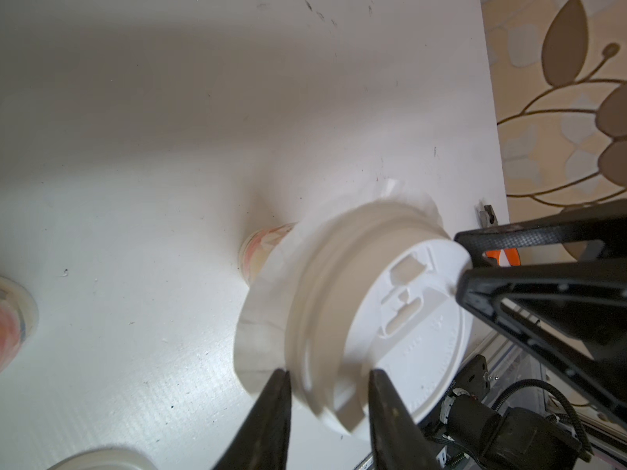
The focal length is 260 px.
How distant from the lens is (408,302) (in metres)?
0.102

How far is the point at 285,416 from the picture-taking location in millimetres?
86

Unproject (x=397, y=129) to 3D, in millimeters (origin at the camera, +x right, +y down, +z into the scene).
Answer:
(108, -127, 328)

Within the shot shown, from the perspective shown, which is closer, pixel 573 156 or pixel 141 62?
pixel 141 62

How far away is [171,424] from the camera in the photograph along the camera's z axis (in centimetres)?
23.0

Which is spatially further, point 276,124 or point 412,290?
point 276,124

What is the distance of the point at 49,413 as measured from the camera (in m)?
0.196

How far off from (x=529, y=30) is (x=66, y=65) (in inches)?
23.72

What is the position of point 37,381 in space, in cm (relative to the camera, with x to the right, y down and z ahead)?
(-18.9, 9.4, 19.3)

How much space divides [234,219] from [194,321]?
0.292ft

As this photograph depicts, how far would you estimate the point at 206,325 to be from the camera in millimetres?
238

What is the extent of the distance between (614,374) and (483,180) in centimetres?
37.7

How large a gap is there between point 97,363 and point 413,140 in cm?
38.4

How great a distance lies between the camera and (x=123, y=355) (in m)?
0.213

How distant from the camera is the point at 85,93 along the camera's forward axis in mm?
196

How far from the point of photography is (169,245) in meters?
0.223

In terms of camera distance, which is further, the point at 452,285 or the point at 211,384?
the point at 211,384

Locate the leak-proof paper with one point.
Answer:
[255,326]

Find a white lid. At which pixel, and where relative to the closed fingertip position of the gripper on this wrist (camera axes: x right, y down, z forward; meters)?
(410, 326), offset (0.033, -0.016, 0.009)
